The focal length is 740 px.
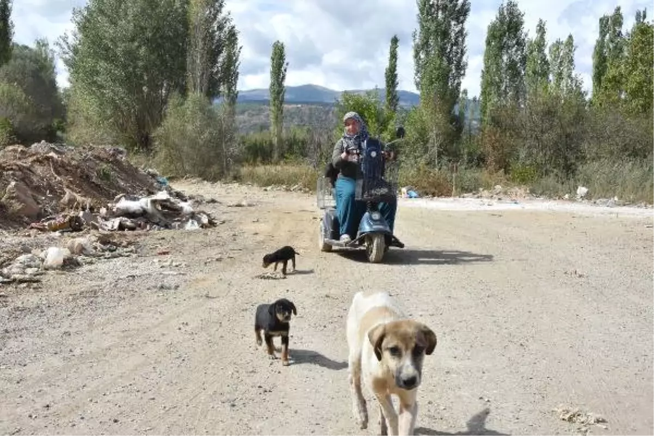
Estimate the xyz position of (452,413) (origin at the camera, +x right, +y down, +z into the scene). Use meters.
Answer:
(0.88, 1.38, 5.23)

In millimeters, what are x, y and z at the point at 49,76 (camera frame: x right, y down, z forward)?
(-22383, -11444, 59750)

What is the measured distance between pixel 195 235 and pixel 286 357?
807cm

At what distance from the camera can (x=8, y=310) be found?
8078 millimetres

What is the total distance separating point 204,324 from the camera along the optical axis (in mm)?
7598

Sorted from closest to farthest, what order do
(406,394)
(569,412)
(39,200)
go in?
(406,394), (569,412), (39,200)

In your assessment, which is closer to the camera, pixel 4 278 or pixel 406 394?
pixel 406 394

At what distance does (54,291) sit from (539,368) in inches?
230

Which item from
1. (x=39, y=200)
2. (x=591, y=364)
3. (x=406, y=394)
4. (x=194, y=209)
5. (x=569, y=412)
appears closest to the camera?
(x=406, y=394)

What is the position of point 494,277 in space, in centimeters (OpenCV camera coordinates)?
(233, 83, 1031)

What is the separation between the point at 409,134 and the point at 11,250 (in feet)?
85.9

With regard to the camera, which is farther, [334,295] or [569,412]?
[334,295]

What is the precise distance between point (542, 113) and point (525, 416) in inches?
934

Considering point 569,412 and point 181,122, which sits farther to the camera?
point 181,122

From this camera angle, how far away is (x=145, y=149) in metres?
36.7

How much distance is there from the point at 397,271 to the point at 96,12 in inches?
1205

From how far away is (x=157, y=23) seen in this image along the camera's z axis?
1453 inches

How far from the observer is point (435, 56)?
122ft

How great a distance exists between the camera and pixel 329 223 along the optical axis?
39.5ft

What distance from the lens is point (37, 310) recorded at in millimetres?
8094

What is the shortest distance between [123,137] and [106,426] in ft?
114

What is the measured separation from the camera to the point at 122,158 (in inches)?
793

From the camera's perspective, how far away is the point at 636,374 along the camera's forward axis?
6.22m
